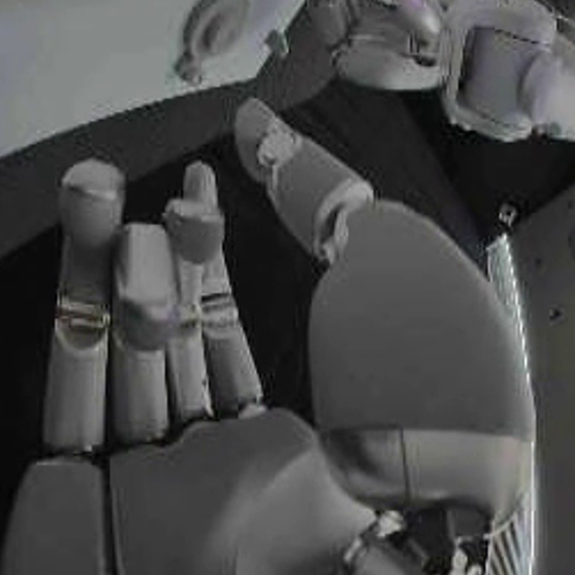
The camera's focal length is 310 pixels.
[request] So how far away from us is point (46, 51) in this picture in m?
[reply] 0.11 metres
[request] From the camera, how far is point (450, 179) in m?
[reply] 2.56 metres
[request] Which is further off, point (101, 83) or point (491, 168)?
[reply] point (491, 168)
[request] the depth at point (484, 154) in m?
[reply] 2.28 metres
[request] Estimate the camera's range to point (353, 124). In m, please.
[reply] 1.67 metres
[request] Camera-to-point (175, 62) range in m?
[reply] 0.21 metres
